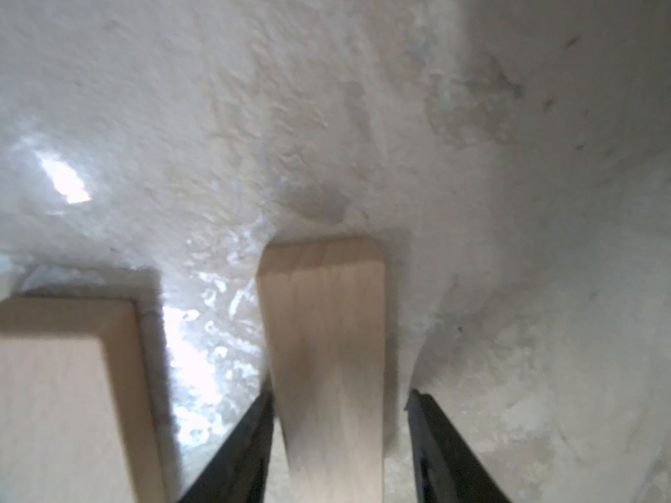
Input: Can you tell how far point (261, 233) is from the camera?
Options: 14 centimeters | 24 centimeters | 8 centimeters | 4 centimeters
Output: 8 centimeters
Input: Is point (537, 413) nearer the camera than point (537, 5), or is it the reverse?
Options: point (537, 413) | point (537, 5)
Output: point (537, 5)
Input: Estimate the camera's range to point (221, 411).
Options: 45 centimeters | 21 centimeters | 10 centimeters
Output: 10 centimeters
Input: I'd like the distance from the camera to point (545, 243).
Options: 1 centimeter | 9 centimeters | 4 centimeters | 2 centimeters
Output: 9 centimeters
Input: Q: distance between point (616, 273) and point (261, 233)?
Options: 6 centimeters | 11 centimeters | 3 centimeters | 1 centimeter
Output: 11 centimeters
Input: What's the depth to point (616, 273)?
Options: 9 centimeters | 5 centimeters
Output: 9 centimeters
